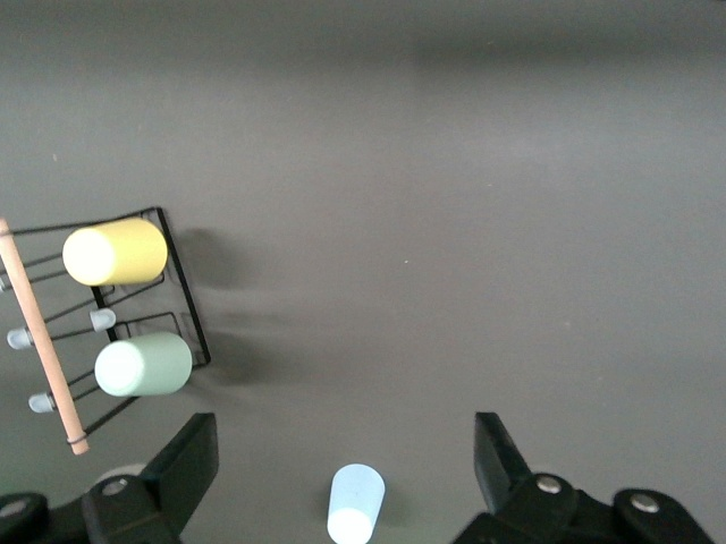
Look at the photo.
Query: For the point at (34, 482) and the point at (554, 438), whose distance to the camera is larger?
Result: point at (34, 482)
Query: Where along the depth axis is the point at (513, 512), counting from the camera, in inches? A rough figure will do. Number only.
Result: 4
Query: Please verify whether the lens is less than 40 inches from the point at (65, 231).
Result: Yes.
Query: At what distance from the camera does the point at (708, 367) appear, in inches? A rough figure will do. Number only.
Result: 22
Query: What is the depth value of the point at (590, 374), in inches? A rough figure will do. Number only.
Result: 22
Query: Distance, the point at (554, 438) to the point at (34, 482), in inches? A rough figure will do. Number only.
Result: 31
